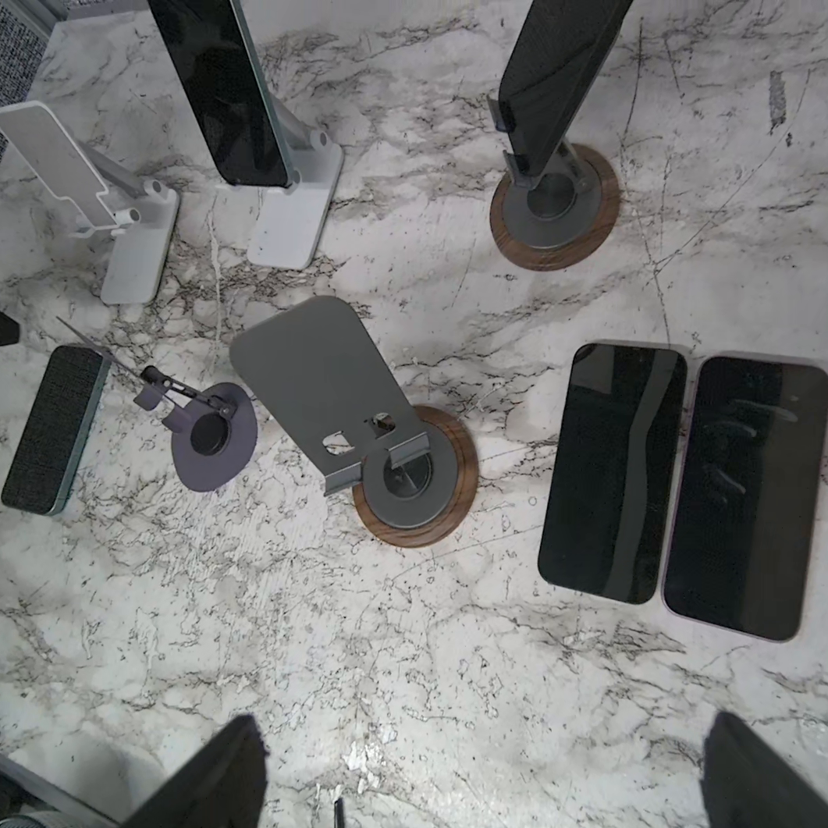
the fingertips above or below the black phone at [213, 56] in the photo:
below
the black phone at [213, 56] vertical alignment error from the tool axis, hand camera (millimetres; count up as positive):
154
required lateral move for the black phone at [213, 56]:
left
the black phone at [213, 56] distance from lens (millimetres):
352
